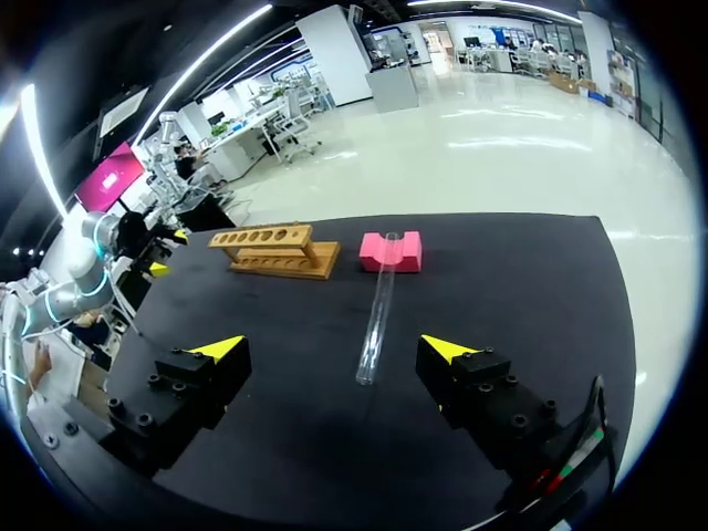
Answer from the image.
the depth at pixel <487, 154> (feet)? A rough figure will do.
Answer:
6 ft.
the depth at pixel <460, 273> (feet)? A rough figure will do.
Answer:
1 ft.
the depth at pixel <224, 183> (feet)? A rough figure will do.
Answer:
13 ft.
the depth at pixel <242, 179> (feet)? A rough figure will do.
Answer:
11 ft.
